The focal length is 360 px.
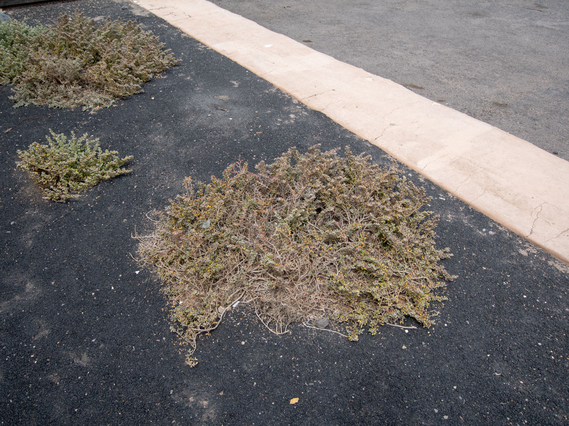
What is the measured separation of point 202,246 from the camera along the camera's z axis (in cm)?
320

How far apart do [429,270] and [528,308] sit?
839 mm

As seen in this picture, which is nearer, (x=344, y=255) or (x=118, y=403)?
(x=118, y=403)

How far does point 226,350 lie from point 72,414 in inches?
42.5

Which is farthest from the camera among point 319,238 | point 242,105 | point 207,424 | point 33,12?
point 33,12

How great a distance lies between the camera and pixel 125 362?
2.61 m

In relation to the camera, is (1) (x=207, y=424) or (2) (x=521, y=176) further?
(2) (x=521, y=176)

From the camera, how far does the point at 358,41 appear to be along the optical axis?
7914 millimetres

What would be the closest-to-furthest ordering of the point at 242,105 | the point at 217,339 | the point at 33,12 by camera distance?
the point at 217,339
the point at 242,105
the point at 33,12

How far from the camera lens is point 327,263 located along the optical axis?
3.18m

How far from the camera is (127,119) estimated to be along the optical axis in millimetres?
5069

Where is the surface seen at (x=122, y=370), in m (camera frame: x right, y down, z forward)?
(-1.17, 1.14, 2.57)

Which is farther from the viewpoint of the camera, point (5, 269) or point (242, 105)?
point (242, 105)

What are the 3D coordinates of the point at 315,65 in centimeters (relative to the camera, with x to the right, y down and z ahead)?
(57, -275, 670)

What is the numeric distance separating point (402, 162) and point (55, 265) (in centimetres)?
397

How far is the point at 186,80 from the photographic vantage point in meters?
6.05

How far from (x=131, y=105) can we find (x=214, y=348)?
4.17m

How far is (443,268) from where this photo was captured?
3.34m

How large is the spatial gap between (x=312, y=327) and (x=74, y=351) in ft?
6.00

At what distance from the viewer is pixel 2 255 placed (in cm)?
330

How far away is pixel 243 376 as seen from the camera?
8.47 feet

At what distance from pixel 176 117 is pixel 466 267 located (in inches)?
164

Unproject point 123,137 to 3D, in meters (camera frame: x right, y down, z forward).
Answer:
(-2.16, -1.02, 4.74)
